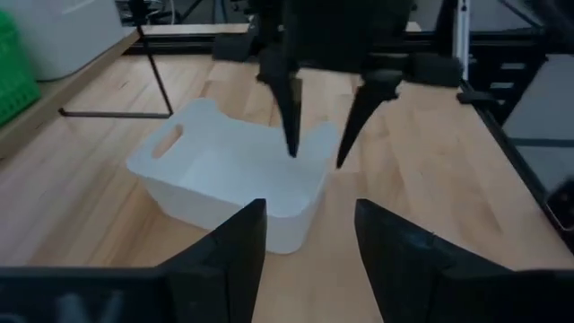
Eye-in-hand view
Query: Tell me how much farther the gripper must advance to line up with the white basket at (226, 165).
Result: 10.8 in.
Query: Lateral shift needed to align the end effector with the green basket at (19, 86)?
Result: 9.3 in left.
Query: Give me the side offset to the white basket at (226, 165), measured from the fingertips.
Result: 3.8 in left.
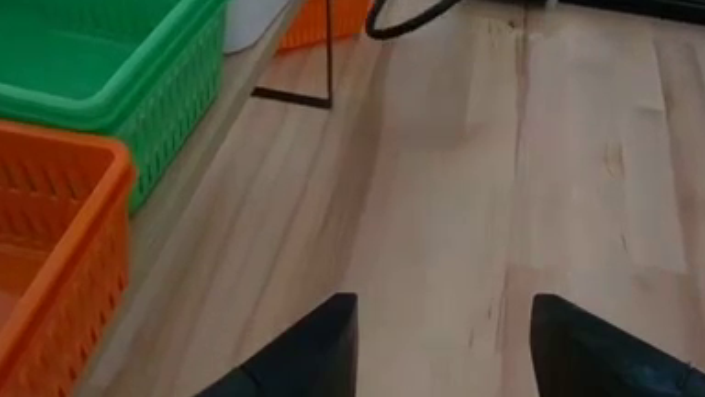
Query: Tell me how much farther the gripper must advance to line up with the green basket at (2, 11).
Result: 9.0 in.
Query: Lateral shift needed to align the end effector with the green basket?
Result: 8.6 in left.
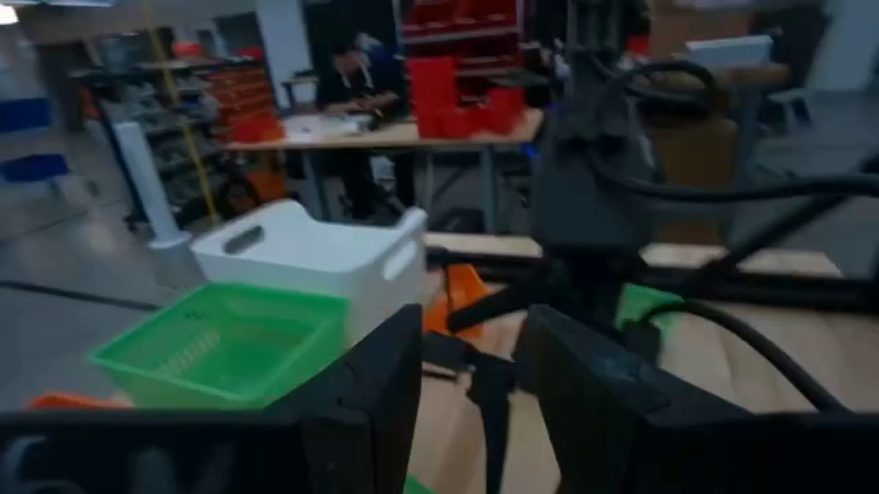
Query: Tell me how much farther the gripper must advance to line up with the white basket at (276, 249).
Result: 13.4 in.
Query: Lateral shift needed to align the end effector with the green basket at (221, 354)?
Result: 8.1 in left.
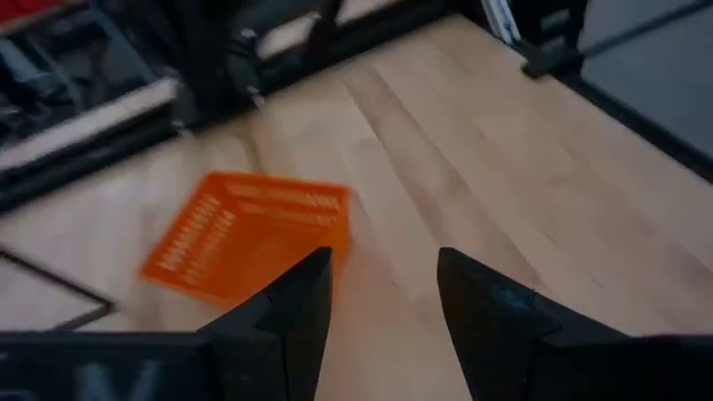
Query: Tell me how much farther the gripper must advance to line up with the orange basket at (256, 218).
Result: 9.5 in.
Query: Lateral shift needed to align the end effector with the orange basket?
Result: 4.5 in left.
